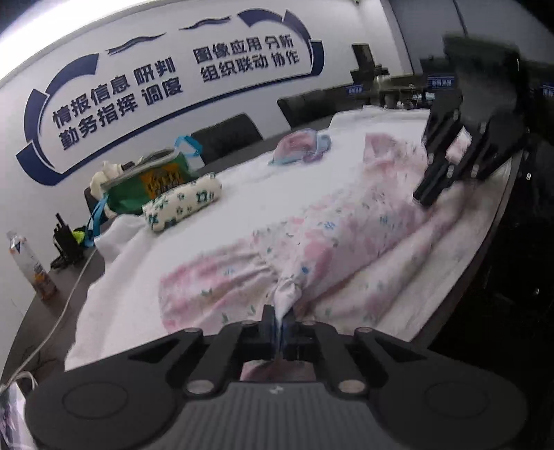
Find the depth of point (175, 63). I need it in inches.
79.1 in
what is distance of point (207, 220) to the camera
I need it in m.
0.439 m
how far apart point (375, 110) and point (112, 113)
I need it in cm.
241.2 cm
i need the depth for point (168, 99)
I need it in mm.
2128 mm
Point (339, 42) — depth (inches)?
111.8 in
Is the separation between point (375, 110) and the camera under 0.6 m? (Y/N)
N
